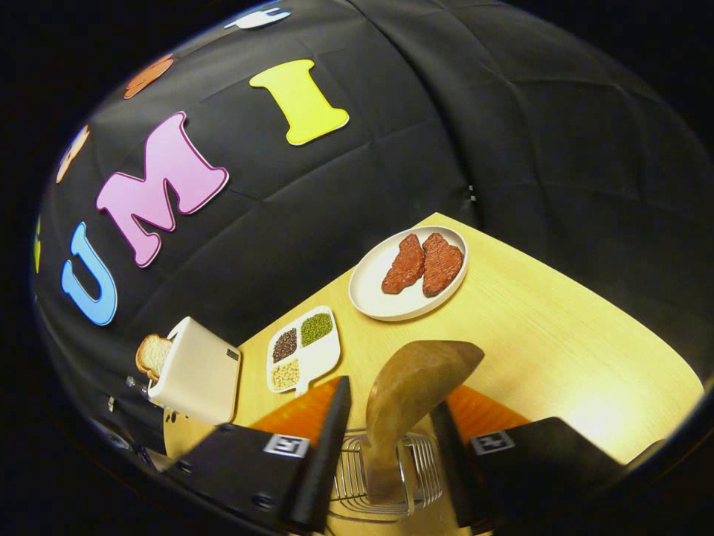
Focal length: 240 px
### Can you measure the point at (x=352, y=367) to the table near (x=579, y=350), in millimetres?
275mm

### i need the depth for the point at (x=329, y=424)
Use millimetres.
83mm

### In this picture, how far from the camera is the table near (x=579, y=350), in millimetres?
138mm

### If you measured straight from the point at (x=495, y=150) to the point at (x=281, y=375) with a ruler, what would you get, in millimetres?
776mm

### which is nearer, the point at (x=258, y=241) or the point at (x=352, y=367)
The point at (x=352, y=367)

